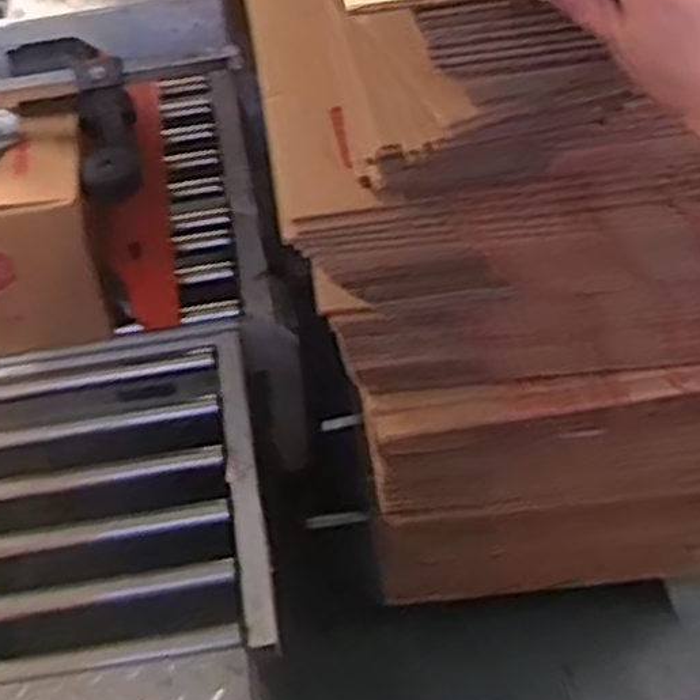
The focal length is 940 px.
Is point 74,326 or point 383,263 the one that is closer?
point 383,263

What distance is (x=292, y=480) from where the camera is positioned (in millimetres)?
1739

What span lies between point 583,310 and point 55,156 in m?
0.67

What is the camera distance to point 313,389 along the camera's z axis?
163.5cm

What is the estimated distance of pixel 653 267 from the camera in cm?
91.7

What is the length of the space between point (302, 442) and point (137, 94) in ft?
2.24

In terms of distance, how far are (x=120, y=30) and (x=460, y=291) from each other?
22.46 inches

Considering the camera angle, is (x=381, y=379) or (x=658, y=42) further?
(x=381, y=379)

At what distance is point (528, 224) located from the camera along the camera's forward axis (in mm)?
809

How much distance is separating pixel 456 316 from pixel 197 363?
539 mm

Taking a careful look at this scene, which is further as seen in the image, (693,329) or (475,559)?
(475,559)

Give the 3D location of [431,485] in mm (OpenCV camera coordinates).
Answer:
(97, 162, 1181)

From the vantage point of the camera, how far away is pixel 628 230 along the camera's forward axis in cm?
84.5

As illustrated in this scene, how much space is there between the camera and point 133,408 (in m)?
1.43

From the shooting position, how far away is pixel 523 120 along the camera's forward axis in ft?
2.09

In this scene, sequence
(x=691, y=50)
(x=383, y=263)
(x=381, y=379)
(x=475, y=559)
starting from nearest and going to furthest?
1. (x=691, y=50)
2. (x=383, y=263)
3. (x=381, y=379)
4. (x=475, y=559)

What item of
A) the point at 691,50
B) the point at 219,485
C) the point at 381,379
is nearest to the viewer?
the point at 691,50

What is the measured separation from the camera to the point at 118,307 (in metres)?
1.32

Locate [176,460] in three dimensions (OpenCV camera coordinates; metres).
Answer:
(-0.235, 0.147, 1.275)

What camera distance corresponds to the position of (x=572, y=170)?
30.11 inches

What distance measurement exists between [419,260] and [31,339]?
2.375 feet

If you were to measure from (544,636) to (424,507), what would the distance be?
620 mm

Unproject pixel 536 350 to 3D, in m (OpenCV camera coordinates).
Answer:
(0.190, -0.002, 0.999)
